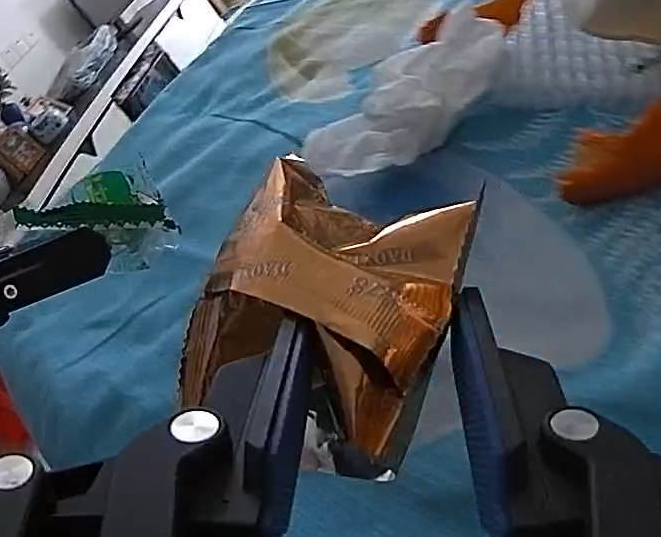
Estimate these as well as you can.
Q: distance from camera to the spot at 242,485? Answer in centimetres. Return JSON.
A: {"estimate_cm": 7.9}
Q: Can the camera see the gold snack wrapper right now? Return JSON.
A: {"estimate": true}
